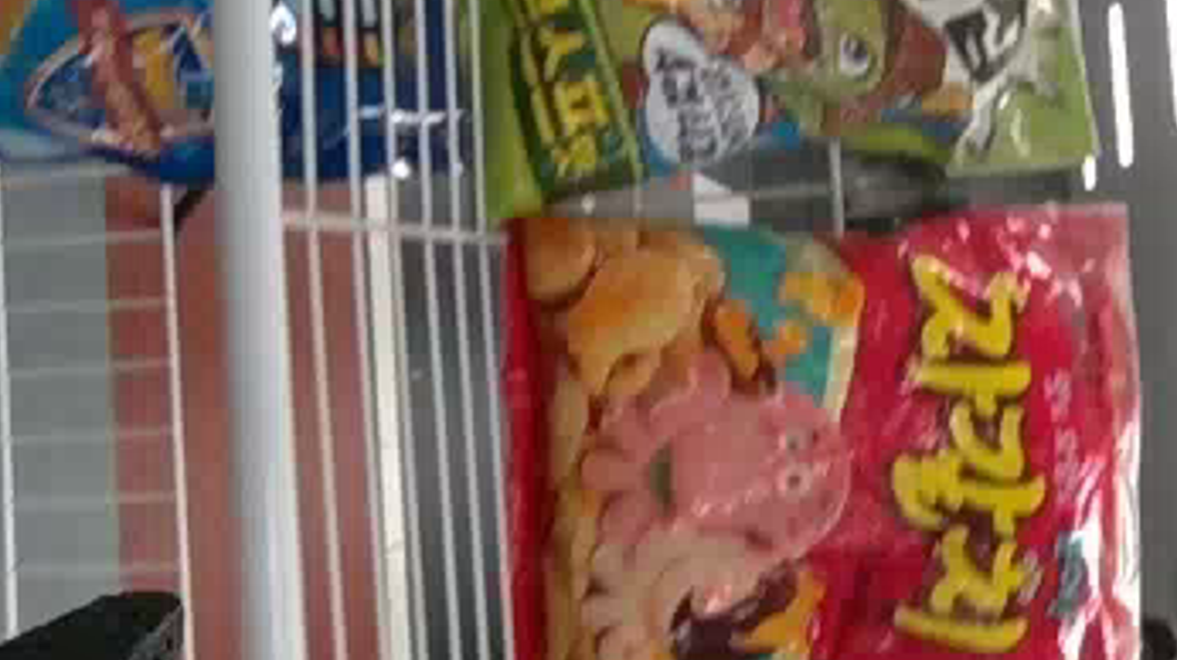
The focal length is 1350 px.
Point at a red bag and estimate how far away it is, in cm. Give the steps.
Pixel: (797, 450)
Edge pixels: (511, 469), (1134, 469)
Span in pixels = 1134 - 511 = 623 px
Actual span ≈ 20.7 cm
Depth = focal length · actual span / span in pixels = 1350 · 20.7 / 623 = 44.9 cm
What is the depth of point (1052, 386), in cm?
44.1
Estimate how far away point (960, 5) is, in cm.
44.5
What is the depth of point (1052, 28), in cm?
46.7
